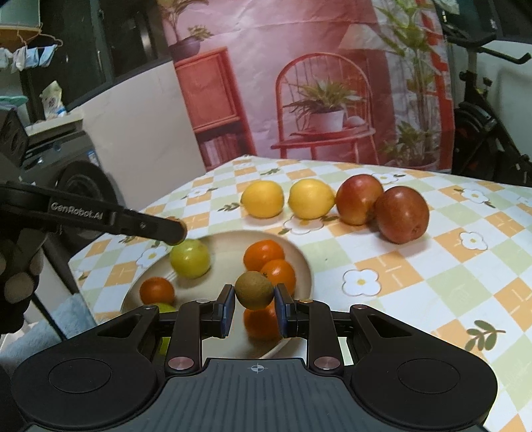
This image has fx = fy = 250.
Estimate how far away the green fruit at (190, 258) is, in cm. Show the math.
Physical size ≈ 4.5 cm
Endpoints: (173, 269), (208, 249)
Apparent size = √((208 − 173)² + (269 − 249)²) = 40 px
Distance from the camera = focal length × physical size / apparent size = 250 × 4.5 / 40 = 28.1 cm
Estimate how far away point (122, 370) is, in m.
0.05
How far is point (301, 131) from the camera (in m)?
0.91
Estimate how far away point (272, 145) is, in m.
0.93
